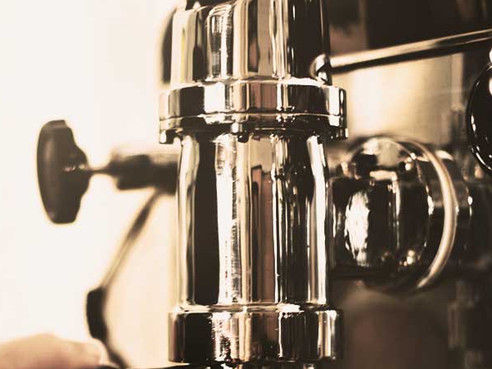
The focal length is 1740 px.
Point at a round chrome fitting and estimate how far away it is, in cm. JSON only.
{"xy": [255, 108], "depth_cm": 78.5}
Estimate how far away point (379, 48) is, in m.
0.951
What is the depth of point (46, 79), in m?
1.052
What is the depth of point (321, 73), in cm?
81.5
